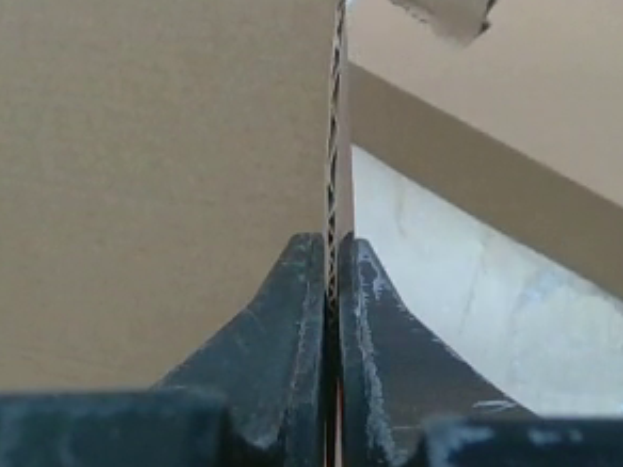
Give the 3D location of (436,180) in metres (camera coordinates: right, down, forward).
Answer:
(0.061, -0.026, 0.405)

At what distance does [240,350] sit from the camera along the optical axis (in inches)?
3.72

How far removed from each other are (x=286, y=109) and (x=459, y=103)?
0.710ft

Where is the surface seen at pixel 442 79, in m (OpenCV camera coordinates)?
(0.059, -0.069, 0.373)

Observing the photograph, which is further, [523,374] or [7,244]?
[523,374]

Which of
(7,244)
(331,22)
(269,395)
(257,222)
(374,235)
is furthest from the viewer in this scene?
(374,235)

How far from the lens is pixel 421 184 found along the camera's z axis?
418 millimetres

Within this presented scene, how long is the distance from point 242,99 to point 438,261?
0.246 m

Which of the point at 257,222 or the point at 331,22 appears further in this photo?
the point at 257,222

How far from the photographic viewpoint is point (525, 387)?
355 millimetres

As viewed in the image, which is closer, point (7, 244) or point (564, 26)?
point (7, 244)

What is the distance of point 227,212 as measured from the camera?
17.7cm

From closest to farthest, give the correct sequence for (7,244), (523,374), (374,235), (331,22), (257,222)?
1. (331,22)
2. (257,222)
3. (7,244)
4. (523,374)
5. (374,235)

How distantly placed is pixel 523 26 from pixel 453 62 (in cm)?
3.9

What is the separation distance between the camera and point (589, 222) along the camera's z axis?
343 mm

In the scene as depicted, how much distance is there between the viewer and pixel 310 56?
0.154 metres

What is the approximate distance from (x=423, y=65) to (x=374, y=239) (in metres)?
0.087

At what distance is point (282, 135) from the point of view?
16.5 cm

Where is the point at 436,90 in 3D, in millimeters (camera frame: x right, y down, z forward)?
(56, -64, 370)

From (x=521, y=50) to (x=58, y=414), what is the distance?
1.200 feet

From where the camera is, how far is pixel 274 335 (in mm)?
99

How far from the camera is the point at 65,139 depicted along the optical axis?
6.97 inches

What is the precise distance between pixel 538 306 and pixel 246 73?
250 millimetres
